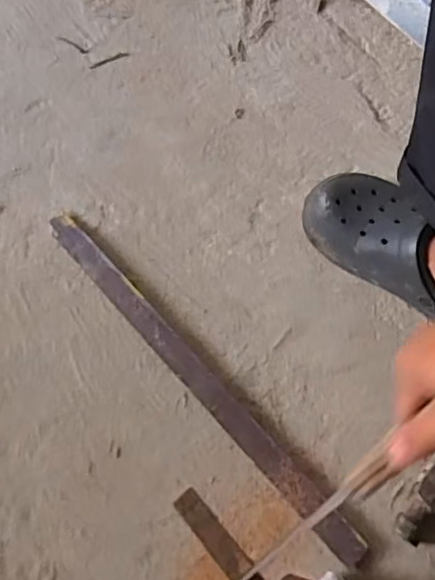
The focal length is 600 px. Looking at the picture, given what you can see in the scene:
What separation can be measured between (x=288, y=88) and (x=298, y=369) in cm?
37.4

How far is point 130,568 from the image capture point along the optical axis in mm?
662

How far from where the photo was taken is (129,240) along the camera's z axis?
0.747m

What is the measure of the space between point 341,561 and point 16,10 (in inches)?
32.18

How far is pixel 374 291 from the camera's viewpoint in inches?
27.45

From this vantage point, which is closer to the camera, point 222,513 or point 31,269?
point 222,513

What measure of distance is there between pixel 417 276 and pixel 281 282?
6.57 inches

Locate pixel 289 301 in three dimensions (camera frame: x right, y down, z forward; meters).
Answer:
(0.087, 0.011, 0.708)

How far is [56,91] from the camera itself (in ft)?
2.669

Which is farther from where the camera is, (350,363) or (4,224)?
(4,224)

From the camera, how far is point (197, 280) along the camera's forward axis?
72.5 centimetres

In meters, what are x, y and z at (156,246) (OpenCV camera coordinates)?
(-0.072, -0.056, 0.743)

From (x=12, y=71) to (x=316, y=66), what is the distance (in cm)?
41.9

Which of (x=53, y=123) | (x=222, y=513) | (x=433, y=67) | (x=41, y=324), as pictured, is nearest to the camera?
(x=433, y=67)

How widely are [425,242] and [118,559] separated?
1.444 ft

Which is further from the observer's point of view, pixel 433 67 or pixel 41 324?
pixel 41 324

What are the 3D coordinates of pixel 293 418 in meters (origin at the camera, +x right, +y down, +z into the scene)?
(0.085, 0.136, 0.675)

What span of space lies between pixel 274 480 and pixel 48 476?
23.4 cm

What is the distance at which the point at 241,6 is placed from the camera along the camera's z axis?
0.821 meters

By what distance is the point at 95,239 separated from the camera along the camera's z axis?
0.748m

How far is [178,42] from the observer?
2.693 feet

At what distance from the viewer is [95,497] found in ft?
2.226

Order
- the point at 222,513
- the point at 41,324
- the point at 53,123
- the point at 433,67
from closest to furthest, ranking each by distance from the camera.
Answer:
the point at 433,67
the point at 222,513
the point at 41,324
the point at 53,123
